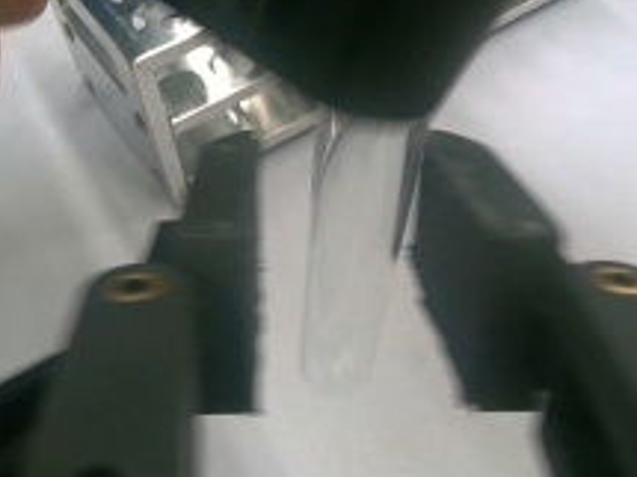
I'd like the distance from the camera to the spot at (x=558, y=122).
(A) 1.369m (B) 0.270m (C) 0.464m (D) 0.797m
(B)
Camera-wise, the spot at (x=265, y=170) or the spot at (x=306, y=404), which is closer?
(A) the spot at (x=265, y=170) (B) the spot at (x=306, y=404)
(B)
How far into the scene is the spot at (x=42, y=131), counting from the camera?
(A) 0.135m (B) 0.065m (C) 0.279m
(C)
